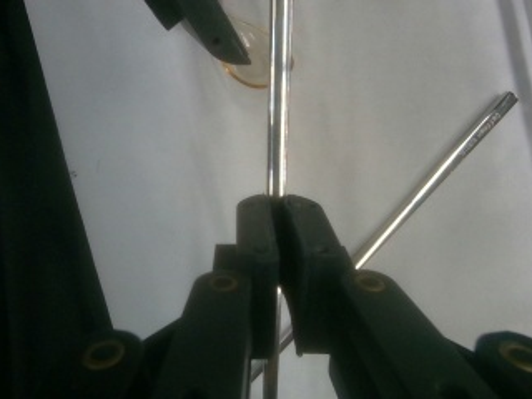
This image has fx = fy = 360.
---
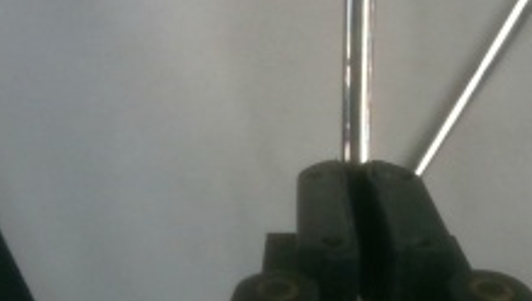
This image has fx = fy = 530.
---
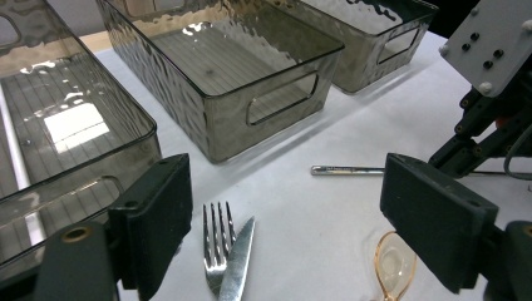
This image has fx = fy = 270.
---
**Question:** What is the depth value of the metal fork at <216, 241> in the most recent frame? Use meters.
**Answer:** Approx. 0.195 metres

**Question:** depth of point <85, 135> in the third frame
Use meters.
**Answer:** Approx. 0.253 metres

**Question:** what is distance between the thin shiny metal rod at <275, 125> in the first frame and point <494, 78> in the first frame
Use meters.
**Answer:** Approx. 0.148 metres

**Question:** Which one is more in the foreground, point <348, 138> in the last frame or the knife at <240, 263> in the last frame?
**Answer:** The knife at <240, 263> in the last frame

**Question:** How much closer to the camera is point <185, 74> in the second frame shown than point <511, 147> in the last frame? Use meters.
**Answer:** 0.033 metres

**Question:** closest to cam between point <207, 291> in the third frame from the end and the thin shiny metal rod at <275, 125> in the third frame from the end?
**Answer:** Point <207, 291> in the third frame from the end

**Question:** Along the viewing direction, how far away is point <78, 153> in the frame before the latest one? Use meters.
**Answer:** Approx. 0.165 metres

